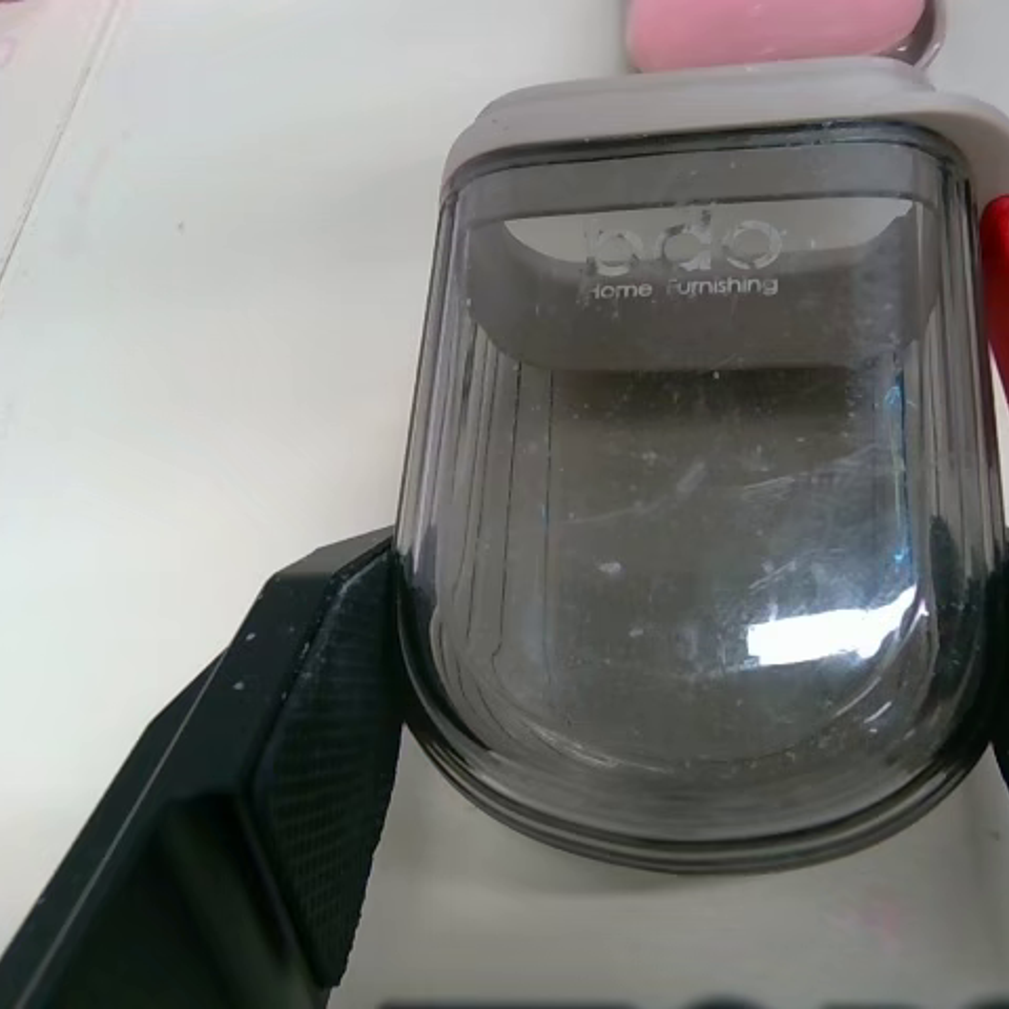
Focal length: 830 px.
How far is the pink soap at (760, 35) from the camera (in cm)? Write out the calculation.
Physical size ≈ 5.2 cm
Edges: (627, 35), (909, 35)
Apparent size = 909 - 627 = 282 px
Distance from the camera = focal length * physical size / apparent size = 830 * 5.2 / 282 = 15.3 cm
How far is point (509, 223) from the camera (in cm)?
9.6
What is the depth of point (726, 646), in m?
0.081
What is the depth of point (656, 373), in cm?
8.9
